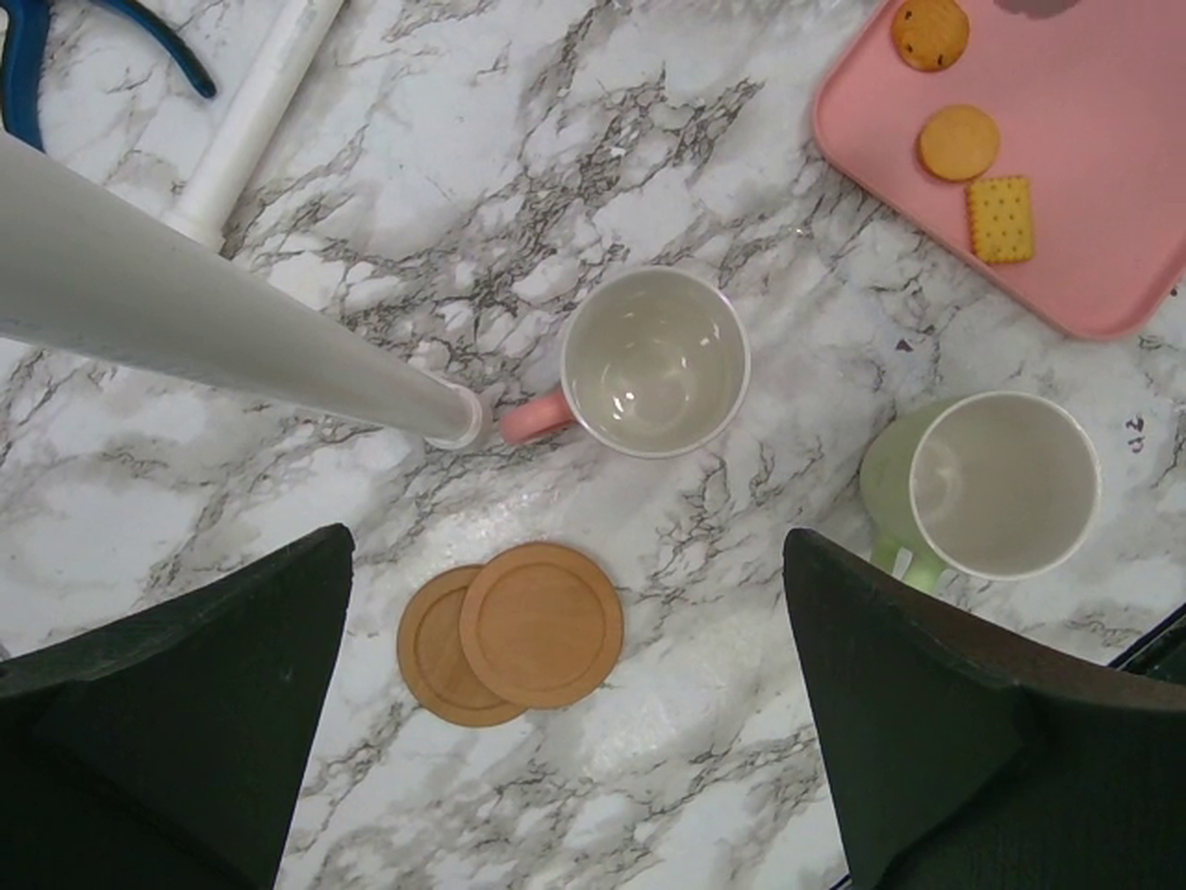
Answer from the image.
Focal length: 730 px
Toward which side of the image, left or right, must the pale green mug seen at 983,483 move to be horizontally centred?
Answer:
Left
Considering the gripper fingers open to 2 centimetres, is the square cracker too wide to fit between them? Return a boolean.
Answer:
True
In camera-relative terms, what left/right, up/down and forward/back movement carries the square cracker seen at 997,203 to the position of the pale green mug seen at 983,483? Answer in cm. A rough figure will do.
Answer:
Left 2 centimetres, then down 15 centimetres, then back 2 centimetres
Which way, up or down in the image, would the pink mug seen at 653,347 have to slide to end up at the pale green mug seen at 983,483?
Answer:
Down
